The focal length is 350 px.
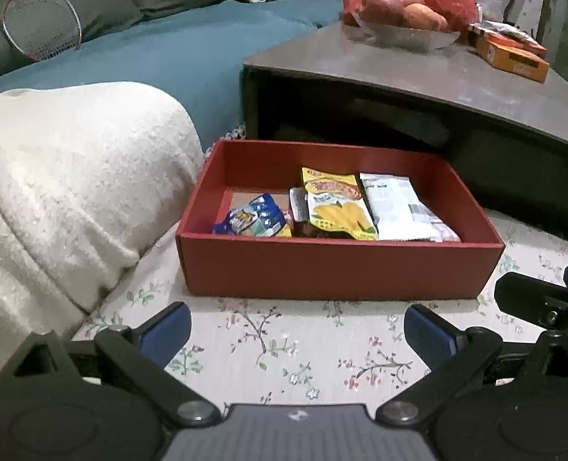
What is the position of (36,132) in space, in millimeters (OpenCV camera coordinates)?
(-229, -89, 252)

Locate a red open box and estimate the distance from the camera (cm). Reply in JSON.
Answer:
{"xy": [336, 269], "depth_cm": 28.2}

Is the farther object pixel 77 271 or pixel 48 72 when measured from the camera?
pixel 48 72

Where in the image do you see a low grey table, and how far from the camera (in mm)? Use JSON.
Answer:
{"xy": [458, 74], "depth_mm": 459}

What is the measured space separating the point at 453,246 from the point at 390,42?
48.8cm

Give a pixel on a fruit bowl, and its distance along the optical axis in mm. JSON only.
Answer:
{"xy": [407, 34], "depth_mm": 531}

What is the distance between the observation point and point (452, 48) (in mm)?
649

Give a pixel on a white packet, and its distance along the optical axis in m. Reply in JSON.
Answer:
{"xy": [393, 203], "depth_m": 0.360}

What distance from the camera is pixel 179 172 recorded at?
342 millimetres

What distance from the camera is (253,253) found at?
27.4cm

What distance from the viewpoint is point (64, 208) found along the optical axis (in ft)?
0.730

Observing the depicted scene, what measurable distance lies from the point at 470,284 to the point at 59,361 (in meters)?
0.324

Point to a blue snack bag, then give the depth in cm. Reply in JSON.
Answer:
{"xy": [255, 220], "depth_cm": 33.3}

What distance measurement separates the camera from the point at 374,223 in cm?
33.7

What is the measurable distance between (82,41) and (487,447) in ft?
3.152

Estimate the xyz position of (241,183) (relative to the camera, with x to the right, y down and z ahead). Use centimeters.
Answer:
(-5.4, -6.0, 44.1)

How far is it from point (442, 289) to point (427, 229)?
2.57 inches

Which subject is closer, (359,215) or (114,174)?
(114,174)

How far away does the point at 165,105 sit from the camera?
325 mm

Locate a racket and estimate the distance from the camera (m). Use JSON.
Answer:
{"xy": [42, 23], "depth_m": 0.541}

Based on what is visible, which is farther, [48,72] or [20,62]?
[20,62]

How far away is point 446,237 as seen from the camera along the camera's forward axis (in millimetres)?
334

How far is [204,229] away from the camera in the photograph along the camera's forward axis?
34.5cm
